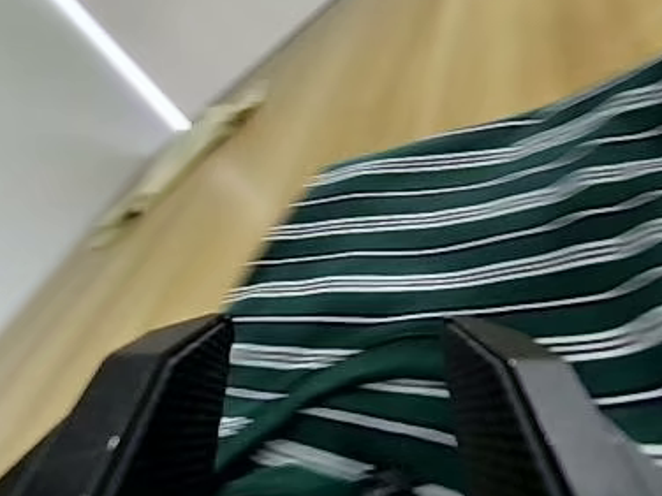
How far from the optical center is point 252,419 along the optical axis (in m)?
0.21

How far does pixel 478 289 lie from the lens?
18.8cm

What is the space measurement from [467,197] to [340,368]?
9.1 centimetres

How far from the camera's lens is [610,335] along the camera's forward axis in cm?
14.3

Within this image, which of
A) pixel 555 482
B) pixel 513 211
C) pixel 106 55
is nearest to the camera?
pixel 555 482

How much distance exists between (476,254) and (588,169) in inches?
1.88

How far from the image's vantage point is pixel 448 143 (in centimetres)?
26.9

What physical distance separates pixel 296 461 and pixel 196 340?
0.11 meters

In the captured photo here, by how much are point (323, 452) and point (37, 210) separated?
79.2cm

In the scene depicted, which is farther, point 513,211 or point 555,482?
point 513,211

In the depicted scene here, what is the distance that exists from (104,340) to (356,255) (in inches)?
11.34

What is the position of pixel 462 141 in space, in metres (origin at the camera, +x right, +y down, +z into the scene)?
(0.064, -0.052, 0.262)

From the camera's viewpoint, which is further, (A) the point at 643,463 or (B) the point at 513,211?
(B) the point at 513,211

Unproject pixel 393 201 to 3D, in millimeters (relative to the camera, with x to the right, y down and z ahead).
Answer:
(31, -23, 263)

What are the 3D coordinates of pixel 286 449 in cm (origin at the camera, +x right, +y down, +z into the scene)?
(-1.6, 7.1, 18.5)

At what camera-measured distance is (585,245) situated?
168mm

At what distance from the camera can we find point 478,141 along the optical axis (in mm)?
254

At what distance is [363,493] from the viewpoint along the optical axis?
15.2 centimetres

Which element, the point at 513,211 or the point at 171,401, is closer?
the point at 171,401

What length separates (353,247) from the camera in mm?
258

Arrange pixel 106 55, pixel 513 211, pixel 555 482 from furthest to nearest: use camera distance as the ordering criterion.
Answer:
1. pixel 106 55
2. pixel 513 211
3. pixel 555 482

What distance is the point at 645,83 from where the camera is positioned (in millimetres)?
199

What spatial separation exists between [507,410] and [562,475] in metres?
0.01
